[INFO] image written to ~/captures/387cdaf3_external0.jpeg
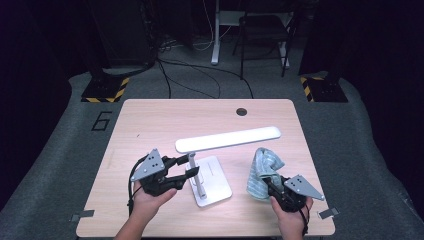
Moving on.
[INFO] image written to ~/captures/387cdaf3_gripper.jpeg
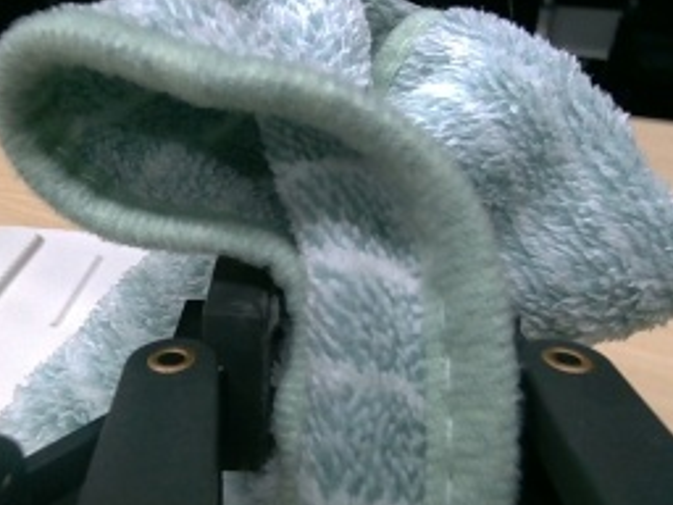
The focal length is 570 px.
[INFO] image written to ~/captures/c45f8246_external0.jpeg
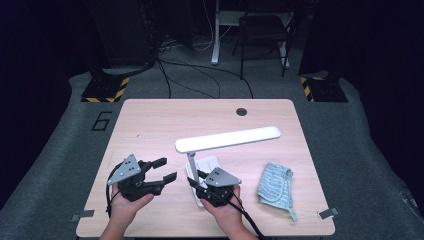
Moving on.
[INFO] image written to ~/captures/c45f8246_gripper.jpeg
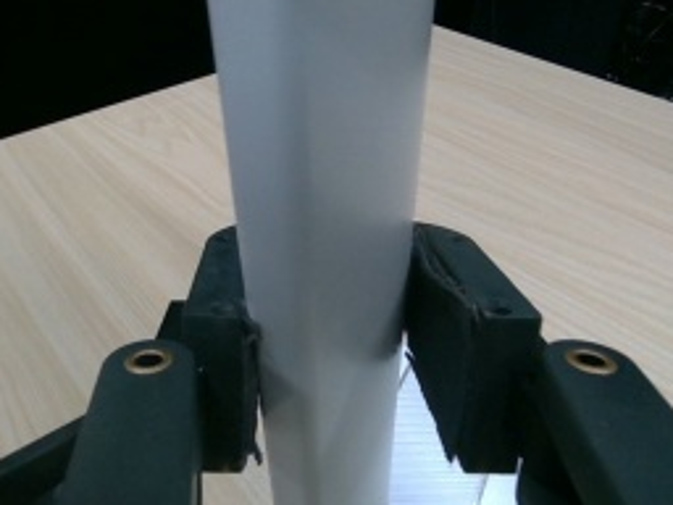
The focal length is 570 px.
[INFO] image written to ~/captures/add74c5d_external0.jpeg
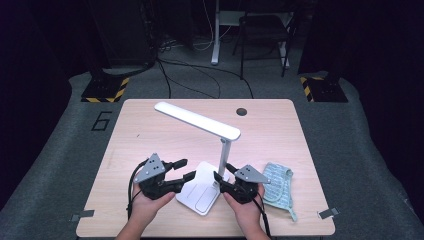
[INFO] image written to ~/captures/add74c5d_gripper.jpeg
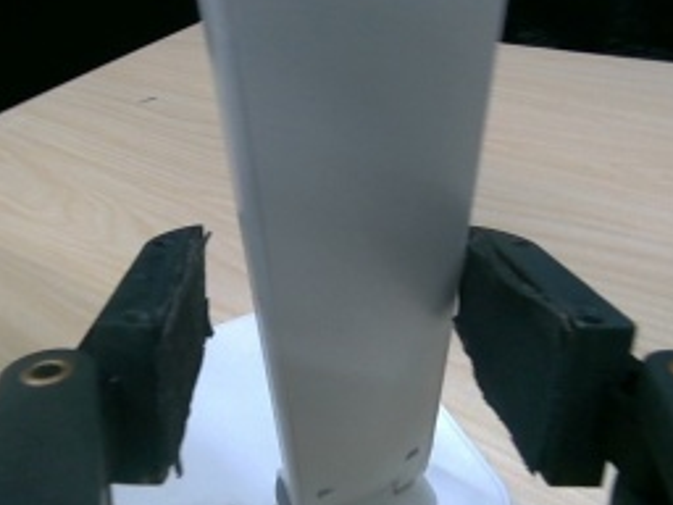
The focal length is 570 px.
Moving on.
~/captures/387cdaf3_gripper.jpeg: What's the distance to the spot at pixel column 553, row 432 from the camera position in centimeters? Around 6.5 cm
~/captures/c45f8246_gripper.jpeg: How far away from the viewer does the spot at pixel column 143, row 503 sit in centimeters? Around 4.8 cm
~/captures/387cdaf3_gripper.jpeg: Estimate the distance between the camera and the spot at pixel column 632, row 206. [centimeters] Around 8.5 cm
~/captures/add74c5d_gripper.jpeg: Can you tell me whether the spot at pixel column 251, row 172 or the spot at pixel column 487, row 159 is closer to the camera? The spot at pixel column 251, row 172
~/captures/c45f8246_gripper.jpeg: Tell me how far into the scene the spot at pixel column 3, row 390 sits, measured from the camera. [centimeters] Around 23.1 cm
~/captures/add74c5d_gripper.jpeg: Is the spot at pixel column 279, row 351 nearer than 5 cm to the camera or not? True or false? False
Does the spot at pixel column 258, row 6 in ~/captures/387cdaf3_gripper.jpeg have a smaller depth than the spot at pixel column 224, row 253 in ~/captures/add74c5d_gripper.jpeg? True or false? True
